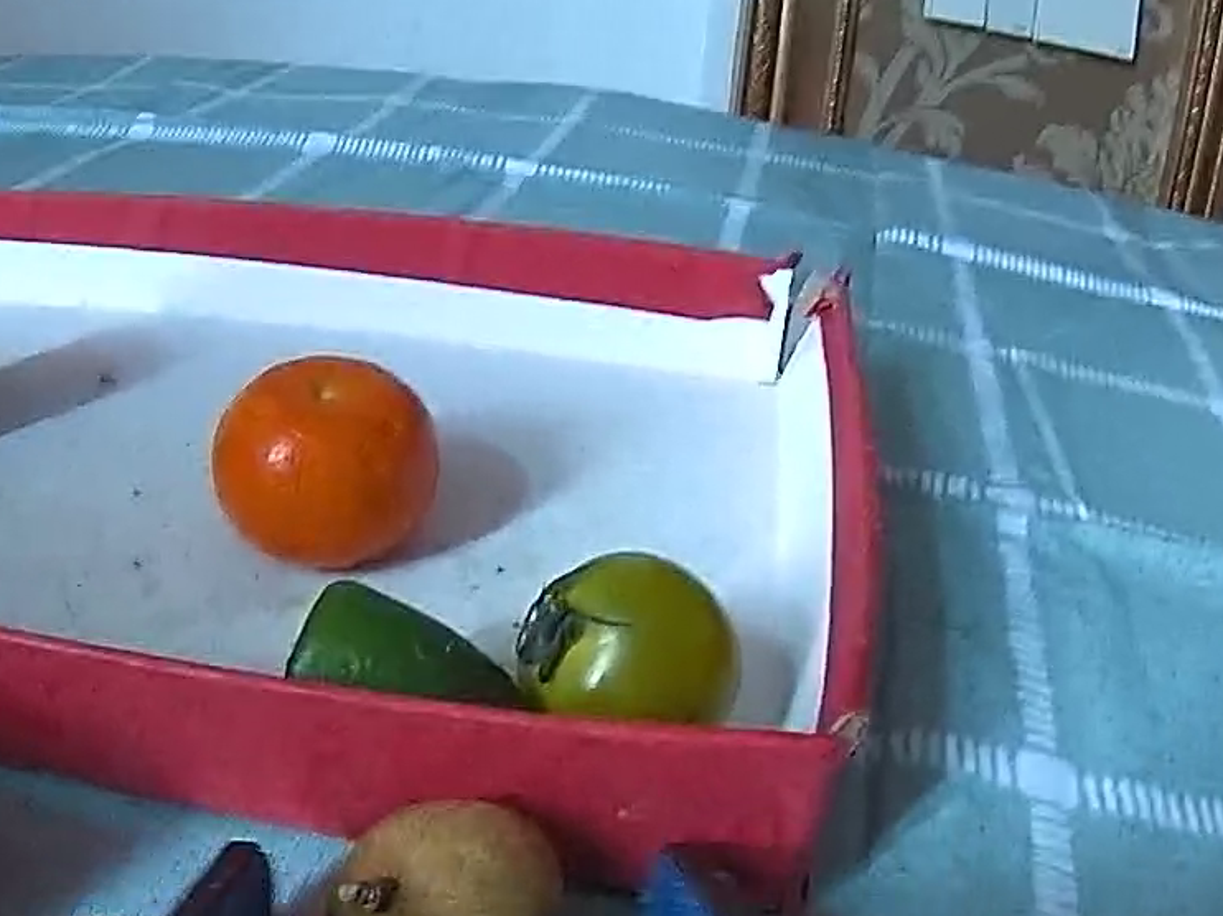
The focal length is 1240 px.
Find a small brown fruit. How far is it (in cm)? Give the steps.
Position in the image: (440, 910)
Edges: (327, 904), (559, 904)
Apparent size = 559 - 327 = 232 px
Actual size: about 2.9 cm
Depth = focal length * actual size / apparent size = 1240 * 2.9 / 232 = 15.5 cm
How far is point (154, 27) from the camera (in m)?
0.86
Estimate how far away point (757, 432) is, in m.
0.29
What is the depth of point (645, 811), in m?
0.16
